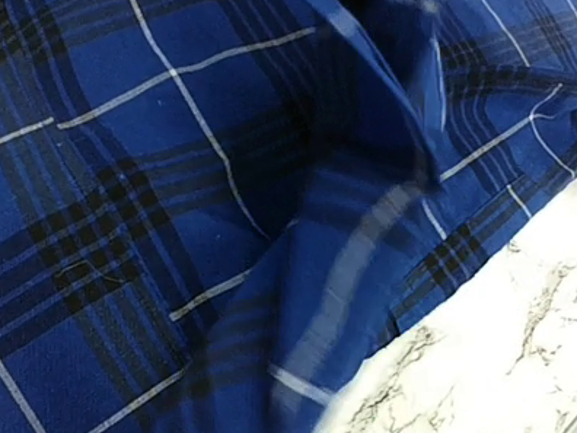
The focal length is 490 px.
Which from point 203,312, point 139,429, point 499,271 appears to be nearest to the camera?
point 139,429

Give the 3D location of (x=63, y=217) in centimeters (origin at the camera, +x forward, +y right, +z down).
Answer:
(18.6, -9.2, 0.1)

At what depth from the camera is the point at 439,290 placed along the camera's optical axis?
0.804ft

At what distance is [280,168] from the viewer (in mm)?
237

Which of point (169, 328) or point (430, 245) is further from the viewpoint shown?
point (430, 245)

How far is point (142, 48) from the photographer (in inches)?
9.02

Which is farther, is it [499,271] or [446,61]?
[446,61]

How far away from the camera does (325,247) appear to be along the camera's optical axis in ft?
0.671

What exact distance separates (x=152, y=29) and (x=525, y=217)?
0.240 m

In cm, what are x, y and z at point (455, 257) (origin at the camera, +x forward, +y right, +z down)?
(25.4, 9.0, 2.2)

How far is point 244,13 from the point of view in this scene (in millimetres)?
255

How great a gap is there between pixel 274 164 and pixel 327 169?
2.8 cm

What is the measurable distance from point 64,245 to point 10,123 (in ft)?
0.206

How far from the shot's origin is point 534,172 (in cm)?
29.3

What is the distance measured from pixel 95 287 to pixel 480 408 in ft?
0.689

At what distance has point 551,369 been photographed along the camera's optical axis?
274 millimetres

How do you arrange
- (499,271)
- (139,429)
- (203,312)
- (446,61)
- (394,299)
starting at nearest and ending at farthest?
(139,429)
(203,312)
(394,299)
(499,271)
(446,61)

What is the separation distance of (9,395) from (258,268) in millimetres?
117

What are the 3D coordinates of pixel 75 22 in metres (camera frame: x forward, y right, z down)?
(0.219, -0.109, -0.095)

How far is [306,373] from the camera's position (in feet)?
0.618

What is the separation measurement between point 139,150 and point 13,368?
10.6cm

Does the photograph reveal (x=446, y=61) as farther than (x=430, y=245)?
Yes

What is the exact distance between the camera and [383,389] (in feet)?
0.760
